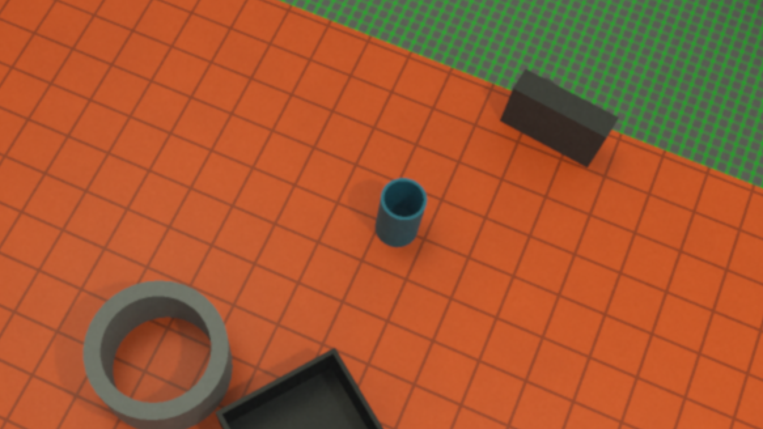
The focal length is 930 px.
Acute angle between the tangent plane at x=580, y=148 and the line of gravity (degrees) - 0 deg
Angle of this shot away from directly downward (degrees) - 25 deg
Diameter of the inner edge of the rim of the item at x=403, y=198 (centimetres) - 2.9 centimetres
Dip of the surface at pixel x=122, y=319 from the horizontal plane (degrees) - 90 deg
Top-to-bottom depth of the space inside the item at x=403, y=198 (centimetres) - 4.6 centimetres
